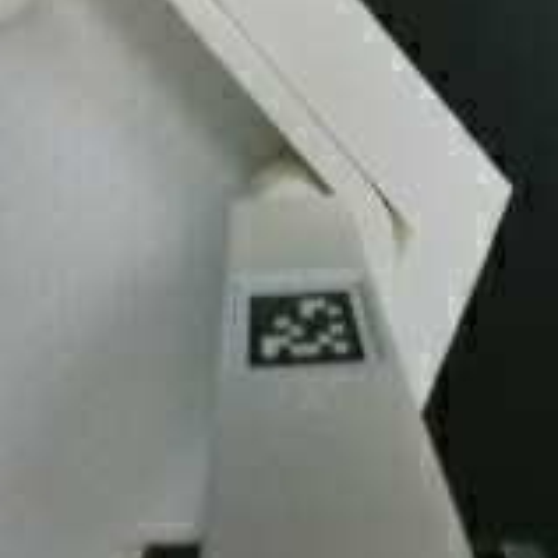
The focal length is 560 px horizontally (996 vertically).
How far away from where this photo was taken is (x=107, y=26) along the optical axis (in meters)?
0.172

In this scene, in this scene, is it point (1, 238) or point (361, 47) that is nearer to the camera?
point (361, 47)

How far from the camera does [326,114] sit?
15.3 centimetres

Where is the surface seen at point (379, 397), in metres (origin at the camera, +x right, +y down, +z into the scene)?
(0.015, 0.010, 0.085)

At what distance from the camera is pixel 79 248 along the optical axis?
181mm

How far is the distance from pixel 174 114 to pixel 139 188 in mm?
18

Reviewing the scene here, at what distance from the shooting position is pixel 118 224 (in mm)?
181

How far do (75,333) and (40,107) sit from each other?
42mm

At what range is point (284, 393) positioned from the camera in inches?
3.39

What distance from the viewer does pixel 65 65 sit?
17.3 centimetres

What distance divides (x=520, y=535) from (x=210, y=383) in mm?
118

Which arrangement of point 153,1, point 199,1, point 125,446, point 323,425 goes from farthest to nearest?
point 125,446, point 153,1, point 199,1, point 323,425

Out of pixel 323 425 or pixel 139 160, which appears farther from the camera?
pixel 139 160

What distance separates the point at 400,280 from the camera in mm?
160

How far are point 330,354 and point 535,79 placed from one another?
0.123m

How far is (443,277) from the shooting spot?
0.526 feet

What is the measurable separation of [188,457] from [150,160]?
0.059 metres

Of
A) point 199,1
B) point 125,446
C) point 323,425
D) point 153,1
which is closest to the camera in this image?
point 323,425

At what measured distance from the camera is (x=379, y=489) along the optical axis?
7.2cm

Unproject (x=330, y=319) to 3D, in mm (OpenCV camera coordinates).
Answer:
(9, 4, 101)

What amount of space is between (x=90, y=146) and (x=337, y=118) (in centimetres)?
7.9

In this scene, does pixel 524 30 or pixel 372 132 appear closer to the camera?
pixel 372 132

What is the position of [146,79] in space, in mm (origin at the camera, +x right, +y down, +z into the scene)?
(-41, -35, 175)
